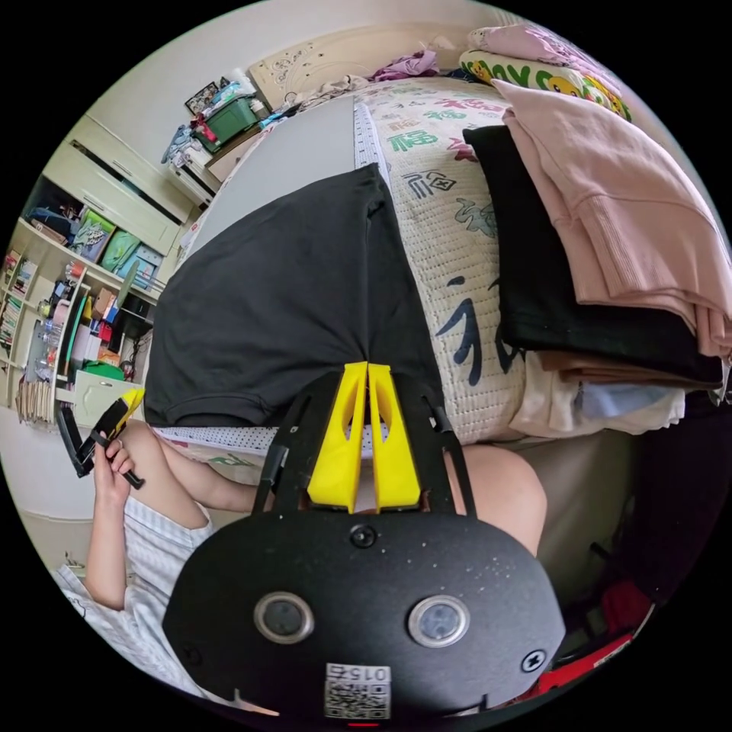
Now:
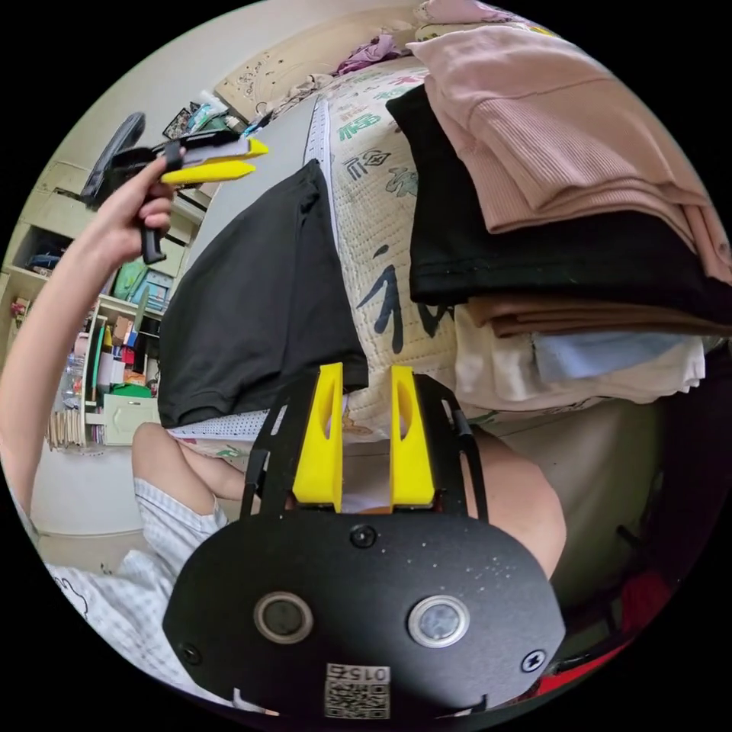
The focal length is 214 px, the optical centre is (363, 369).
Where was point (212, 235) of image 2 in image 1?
[233, 218]
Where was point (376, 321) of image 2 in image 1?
[456, 352]
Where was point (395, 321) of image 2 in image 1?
[475, 355]
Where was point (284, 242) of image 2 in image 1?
[350, 245]
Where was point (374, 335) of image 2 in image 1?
[453, 364]
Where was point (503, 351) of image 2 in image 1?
[561, 392]
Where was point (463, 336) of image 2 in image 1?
[532, 376]
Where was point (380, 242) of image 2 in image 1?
[455, 272]
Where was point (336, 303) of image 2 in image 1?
[415, 325]
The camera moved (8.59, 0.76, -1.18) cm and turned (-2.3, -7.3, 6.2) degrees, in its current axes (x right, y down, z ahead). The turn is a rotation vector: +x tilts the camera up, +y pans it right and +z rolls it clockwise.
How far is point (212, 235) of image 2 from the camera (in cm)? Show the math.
Match in image 1: (233, 218)
Lens distortion: too large to triangulate
Depth ≈ 38.4 cm
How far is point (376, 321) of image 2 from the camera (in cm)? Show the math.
Match in image 1: (456, 352)
Lens distortion: small
Without the rotation = (456, 352) rotated by (2.3, 7.3, -6.2) degrees = (488, 330)
Parallax in x = 488 - 376 = 112 px
Pixels from centre = 488 - 363 = 125 px
Depth = (focal length · move right - pixels from centre · move ahead) / parallax = (214 · 8.59 - 125 · (-1.18)) / 112 = (1838.26 - (-147.5)) / 112 = 1985.76 / 112 = 17.7 cm
